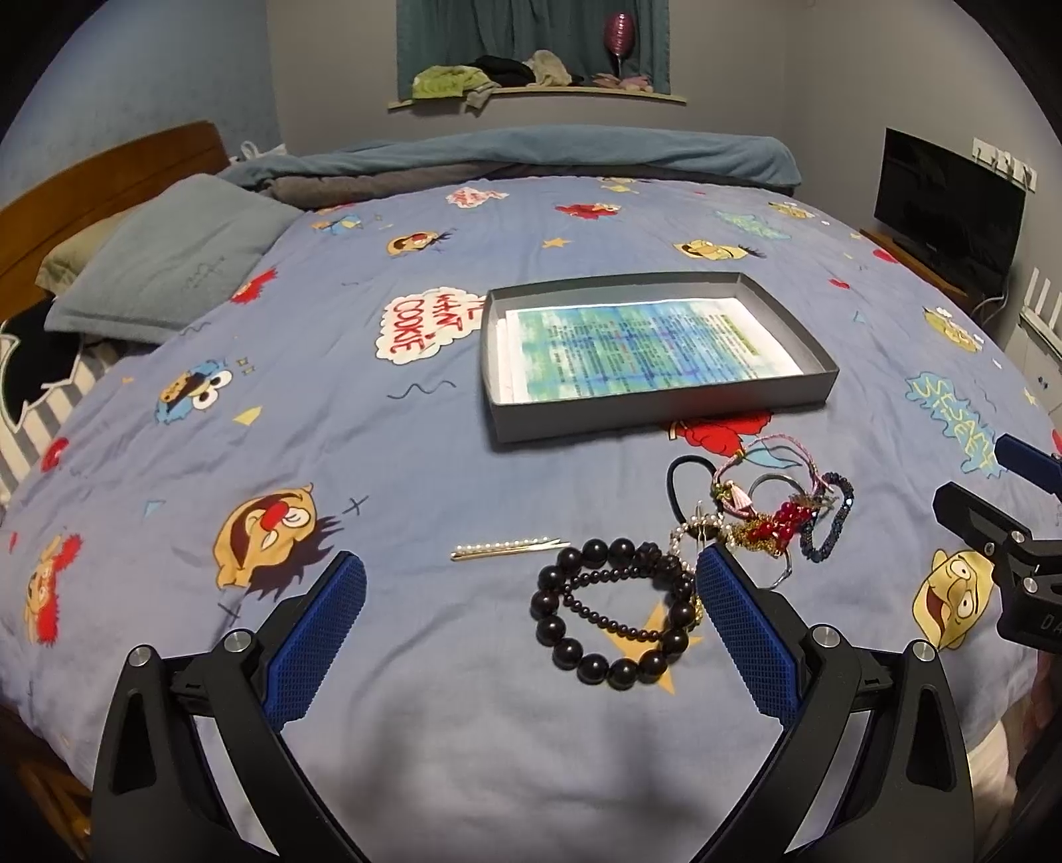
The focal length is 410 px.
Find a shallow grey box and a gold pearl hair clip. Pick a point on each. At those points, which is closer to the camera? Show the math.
Shallow grey box: pixel (532, 421), depth ≈ 28.0 cm
Gold pearl hair clip: pixel (484, 549), depth ≈ 23.3 cm
Comparison: 23.3 < 28.0
Closer: gold pearl hair clip
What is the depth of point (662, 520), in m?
0.24
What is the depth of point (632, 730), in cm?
15.4
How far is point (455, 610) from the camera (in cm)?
20.4
